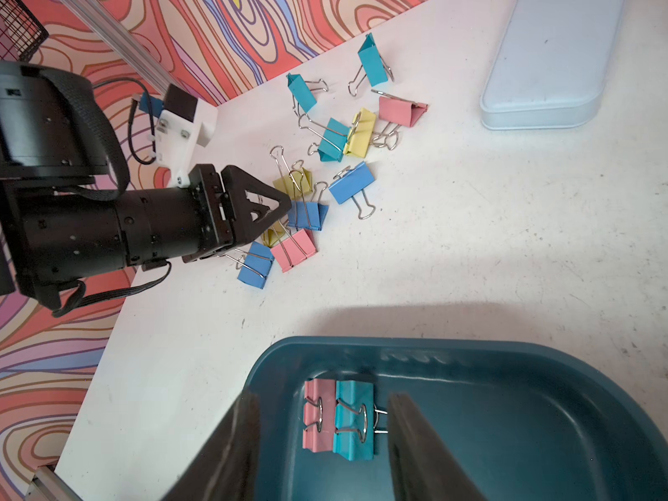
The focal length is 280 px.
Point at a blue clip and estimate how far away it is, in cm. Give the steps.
Location: (354, 441)
Opposite edges: (335, 420), (374, 421)
Apparent span = √((374 - 335)² + (421 - 420)²) = 39 px
Physical span ≈ 3.2 cm
Depth = focal length × physical span / apparent span = 280 × 3.2 / 39 = 23.0 cm
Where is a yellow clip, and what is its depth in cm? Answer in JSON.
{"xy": [362, 127], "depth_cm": 35.3}
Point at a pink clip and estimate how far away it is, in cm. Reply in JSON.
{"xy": [320, 388], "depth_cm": 24.2}
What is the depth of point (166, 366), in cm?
39.9
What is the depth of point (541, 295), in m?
0.214
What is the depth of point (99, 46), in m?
0.575
